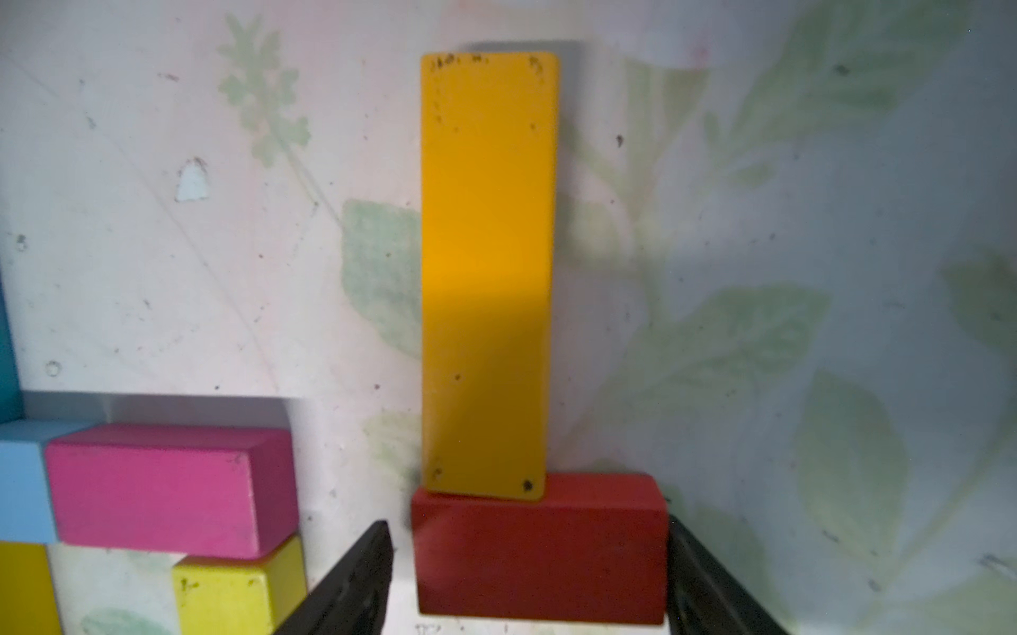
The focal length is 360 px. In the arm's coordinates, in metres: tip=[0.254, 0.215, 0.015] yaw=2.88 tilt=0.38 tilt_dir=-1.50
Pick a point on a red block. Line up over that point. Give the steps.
Red block: pixel (567, 556)
Spot straight below the gripper: (527, 529)
Error right in the picture ~ 0.010 m
Error up in the picture ~ 0.002 m
Picture right, in the arm's axes = (cos(yaw), sin(yaw)) = (cos(2.88), sin(2.88)) = (-0.966, 0.259)
Picture up, in the arm's axes = (-sin(yaw), cos(yaw)) = (-0.259, -0.966)
Move = error right * picture right + error up * picture up = 0.010 * (-0.966, 0.259) + 0.002 * (-0.259, -0.966) = (-0.010, 0.001) m
New position = tip + move = (0.254, 0.215) + (-0.010, 0.001) = (0.244, 0.216) m
Length of the move = sqrt((-0.010)**2 + 0.001**2) = 0.010 m
Lined up before moving (within 0.02 m)? 0.010 < 0.02, so yes
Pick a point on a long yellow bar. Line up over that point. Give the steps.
Long yellow bar: pixel (489, 96)
Spot straight below the gripper: (527, 529)
Error right in the picture ~ -0.008 m
Error up in the picture ~ 0.096 m
Picture right, in the arm's axes = (cos(yaw), sin(yaw)) = (cos(2.88), sin(2.88)) = (-0.966, 0.259)
Picture up, in the arm's axes = (-sin(yaw), cos(yaw)) = (-0.259, -0.966)
Move = error right * picture right + error up * picture up = -0.008 * (-0.966, 0.259) + 0.096 * (-0.259, -0.966) = (-0.017, -0.095) m
New position = tip + move = (0.254, 0.215) + (-0.017, -0.095) = (0.237, 0.120) m
Length of the move = sqrt((-0.017)**2 + (-0.095)**2) = 0.097 m
Lined up before moving (within 0.02 m)? 0.097 >= 0.02, so no
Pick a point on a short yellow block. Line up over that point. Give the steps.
Short yellow block: pixel (234, 596)
Spot straight below the gripper: (527, 529)
Error right in the picture ~ -0.078 m
Error up in the picture ~ -0.018 m
Picture right, in the arm's axes = (cos(yaw), sin(yaw)) = (cos(2.88), sin(2.88)) = (-0.966, 0.259)
Picture up, in the arm's axes = (-sin(yaw), cos(yaw)) = (-0.259, -0.966)
Move = error right * picture right + error up * picture up = -0.078 * (-0.966, 0.259) + (-0.018) * (-0.259, -0.966) = (0.080, -0.003) m
New position = tip + move = (0.254, 0.215) + (0.080, -0.003) = (0.334, 0.212) m
Length of the move = sqrt(0.080**2 + (-0.003)**2) = 0.080 m
Lined up before moving (within 0.02 m)? 0.080 >= 0.02, so no
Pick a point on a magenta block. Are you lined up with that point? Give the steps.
Magenta block: pixel (192, 490)
Spot straight below the gripper: (527, 529)
Error right in the picture ~ -0.087 m
Error up in the picture ~ 0.010 m
Picture right, in the arm's axes = (cos(yaw), sin(yaw)) = (cos(2.88), sin(2.88)) = (-0.966, 0.259)
Picture up, in the arm's axes = (-sin(yaw), cos(yaw)) = (-0.259, -0.966)
Move = error right * picture right + error up * picture up = -0.087 * (-0.966, 0.259) + 0.010 * (-0.259, -0.966) = (0.081, -0.032) m
New position = tip + move = (0.254, 0.215) + (0.081, -0.032) = (0.335, 0.183) m
Length of the move = sqrt(0.081**2 + (-0.032)**2) = 0.087 m
Lined up (within 0.02 m)? 0.087 >= 0.02, so no
